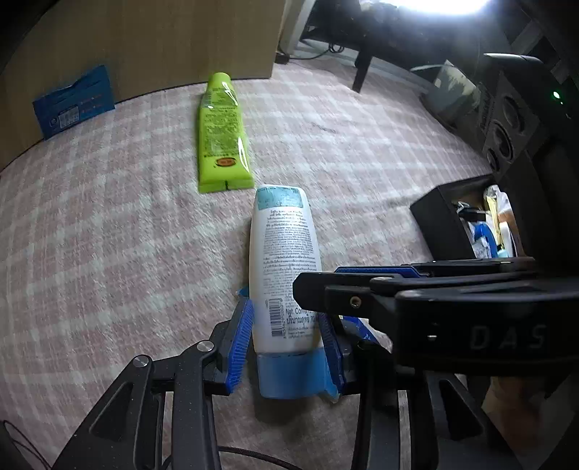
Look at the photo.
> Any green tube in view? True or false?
True.
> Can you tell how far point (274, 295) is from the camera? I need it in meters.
0.121
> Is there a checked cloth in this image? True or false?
True.
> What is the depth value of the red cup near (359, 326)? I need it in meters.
Not visible.
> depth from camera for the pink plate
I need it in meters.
Can't see any pink plate.
